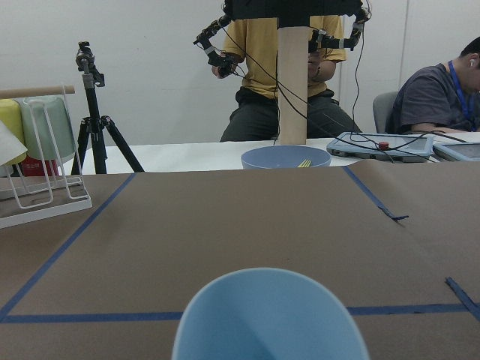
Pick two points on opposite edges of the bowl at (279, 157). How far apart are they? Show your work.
Actual size ≈ 19.7 cm
Edges: (241, 158), (329, 155)
Size in pixels = √((329 - 241)² + (158 - 155)²) = 88 px
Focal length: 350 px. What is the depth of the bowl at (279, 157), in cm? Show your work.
Distance = focal length · actual size / size in pixels = 350 · 19.7 / 88 = 78.4 cm
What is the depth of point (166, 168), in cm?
104.2
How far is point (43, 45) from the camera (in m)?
2.320
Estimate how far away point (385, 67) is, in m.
2.423
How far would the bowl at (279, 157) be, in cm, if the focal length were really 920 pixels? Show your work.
Distance = focal length · actual size / size in pixels = 920 · 19.7 / 88 = 206.0 cm
